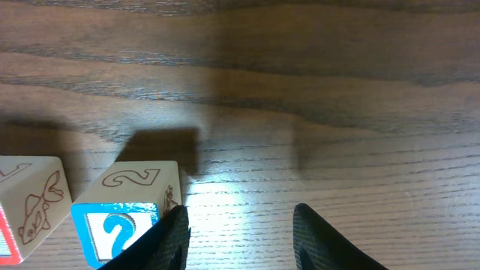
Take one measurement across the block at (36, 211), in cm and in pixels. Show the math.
Physical size: about 3.6 cm
Edge pixels: (36, 157), (36, 247)
Size in the image = 247 - 157 = 90 px
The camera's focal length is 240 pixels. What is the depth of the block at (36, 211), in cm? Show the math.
Depth = focal length * physical size / size in the image = 240 * 3.6 / 90 = 9.6 cm
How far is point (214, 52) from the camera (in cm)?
9.2
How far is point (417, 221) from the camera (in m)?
0.119
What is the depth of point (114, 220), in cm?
8.7
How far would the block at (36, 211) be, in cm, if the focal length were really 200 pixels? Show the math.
Depth = focal length * physical size / size in the image = 200 * 3.6 / 90 = 8.0 cm
